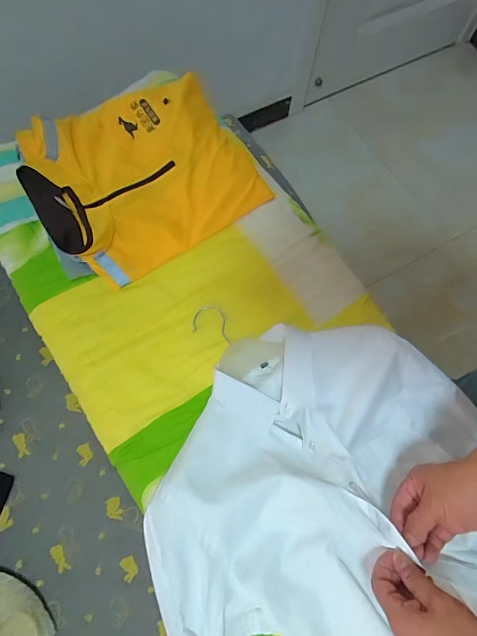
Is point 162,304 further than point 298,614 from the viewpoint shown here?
Yes

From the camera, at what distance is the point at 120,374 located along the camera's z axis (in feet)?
1.87

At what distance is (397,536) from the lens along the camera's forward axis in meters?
0.43

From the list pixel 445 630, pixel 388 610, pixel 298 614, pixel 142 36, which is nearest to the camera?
pixel 445 630

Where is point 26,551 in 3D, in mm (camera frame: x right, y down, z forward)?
(-325, 357, 568)

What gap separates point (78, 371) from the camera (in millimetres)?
575

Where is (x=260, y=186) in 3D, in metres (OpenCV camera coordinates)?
(0.041, -0.241, 0.679)

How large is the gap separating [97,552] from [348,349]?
1.606 ft

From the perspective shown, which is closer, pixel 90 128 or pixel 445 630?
pixel 445 630

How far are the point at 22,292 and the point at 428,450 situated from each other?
67.8cm

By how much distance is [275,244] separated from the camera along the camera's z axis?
0.62 metres

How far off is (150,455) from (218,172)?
487 millimetres

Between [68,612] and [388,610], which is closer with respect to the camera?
[388,610]

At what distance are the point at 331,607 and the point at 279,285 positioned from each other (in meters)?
0.44

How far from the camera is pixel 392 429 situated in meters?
0.53

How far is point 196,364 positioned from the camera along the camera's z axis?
0.58 meters

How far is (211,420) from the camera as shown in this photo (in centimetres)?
52.4

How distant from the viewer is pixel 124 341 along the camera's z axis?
0.59 m

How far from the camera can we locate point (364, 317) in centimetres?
60.0

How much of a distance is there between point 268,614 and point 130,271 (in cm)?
51.9

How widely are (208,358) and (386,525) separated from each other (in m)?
0.32

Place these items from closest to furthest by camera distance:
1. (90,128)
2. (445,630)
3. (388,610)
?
(445,630) → (388,610) → (90,128)

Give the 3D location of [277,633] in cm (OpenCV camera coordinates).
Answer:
(4.8, 38.1, 44.9)
